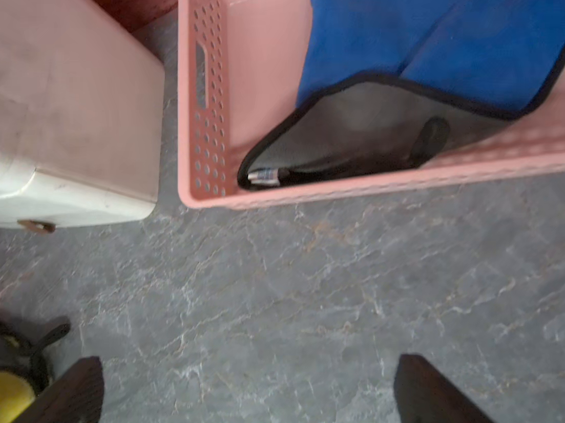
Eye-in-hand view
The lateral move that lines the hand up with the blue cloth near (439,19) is 0.17m to the right.
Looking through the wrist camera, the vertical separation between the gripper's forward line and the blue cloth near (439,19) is 0.07m up.
